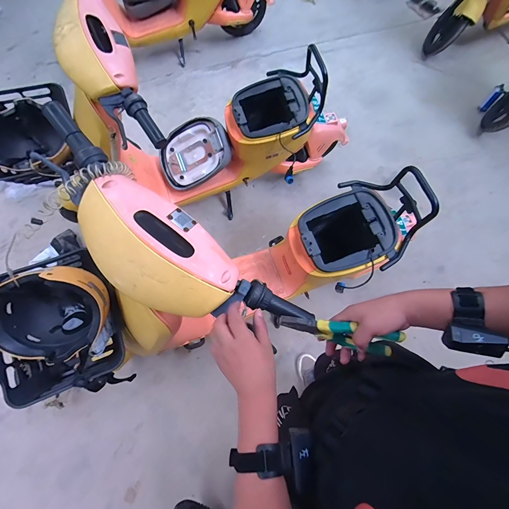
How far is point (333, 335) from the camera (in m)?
0.48
